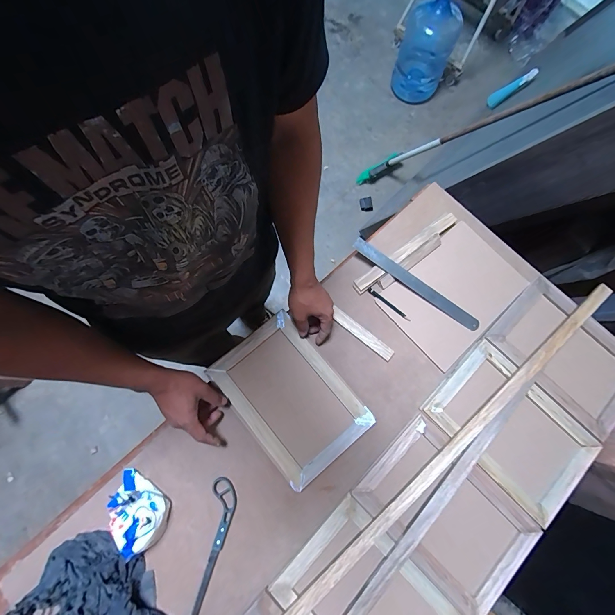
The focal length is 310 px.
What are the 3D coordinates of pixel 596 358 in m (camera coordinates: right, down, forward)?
(0.651, 0.115, 0.678)

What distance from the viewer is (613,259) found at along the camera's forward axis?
821mm

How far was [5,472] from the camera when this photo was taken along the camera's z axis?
1.242 metres

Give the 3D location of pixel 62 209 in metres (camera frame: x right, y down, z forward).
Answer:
(-0.173, -0.069, 0.220)

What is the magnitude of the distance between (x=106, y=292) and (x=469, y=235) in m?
0.733

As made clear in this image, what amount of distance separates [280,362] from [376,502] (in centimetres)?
32.1

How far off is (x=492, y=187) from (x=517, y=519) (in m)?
0.787

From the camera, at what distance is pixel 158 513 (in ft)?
1.753

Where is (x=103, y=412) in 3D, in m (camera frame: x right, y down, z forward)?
(-0.895, 0.460, 1.347)

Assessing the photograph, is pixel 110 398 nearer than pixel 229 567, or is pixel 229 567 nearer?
pixel 229 567

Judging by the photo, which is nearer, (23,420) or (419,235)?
(419,235)

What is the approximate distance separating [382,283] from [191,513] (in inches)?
23.34

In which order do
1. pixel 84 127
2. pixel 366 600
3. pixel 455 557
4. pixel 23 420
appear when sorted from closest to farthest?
pixel 84 127 < pixel 366 600 < pixel 455 557 < pixel 23 420

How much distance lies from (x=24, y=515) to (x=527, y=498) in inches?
69.43

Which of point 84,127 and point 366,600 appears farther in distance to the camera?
point 366,600

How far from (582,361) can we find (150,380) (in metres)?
0.903

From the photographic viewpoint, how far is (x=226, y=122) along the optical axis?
0.244 m

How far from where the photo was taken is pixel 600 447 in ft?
1.988

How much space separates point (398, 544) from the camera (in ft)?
1.770

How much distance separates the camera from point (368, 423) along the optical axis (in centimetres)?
60.5

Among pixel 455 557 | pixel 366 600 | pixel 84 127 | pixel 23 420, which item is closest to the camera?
pixel 84 127

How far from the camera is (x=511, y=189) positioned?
2.608 feet

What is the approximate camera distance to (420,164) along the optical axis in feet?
5.246
